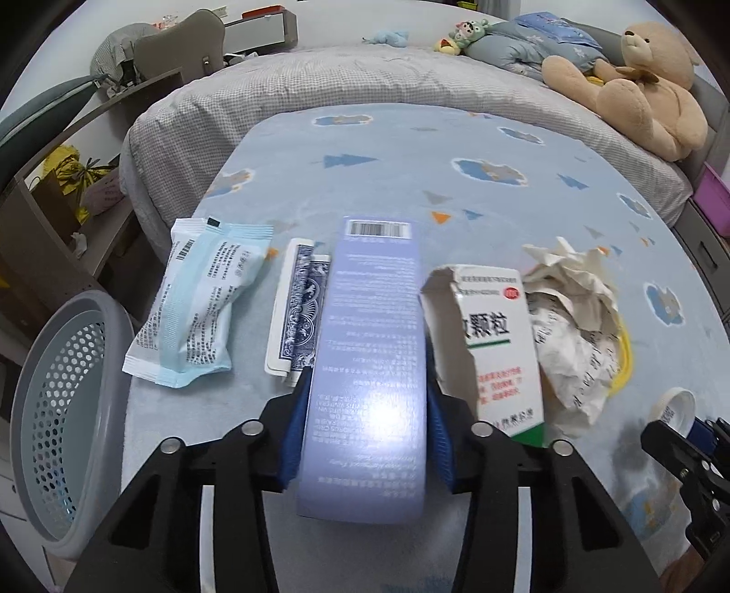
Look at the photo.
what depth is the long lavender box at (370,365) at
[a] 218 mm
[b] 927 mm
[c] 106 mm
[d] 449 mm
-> c
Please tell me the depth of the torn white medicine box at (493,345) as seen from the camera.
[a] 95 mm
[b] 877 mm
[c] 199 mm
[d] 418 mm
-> a
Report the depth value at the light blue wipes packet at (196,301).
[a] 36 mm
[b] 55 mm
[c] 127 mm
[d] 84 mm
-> c
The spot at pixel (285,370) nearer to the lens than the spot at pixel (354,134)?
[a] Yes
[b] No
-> a
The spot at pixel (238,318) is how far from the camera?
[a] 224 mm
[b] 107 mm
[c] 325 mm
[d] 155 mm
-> d
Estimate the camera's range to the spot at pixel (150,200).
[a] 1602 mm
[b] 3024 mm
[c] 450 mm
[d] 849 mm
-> c
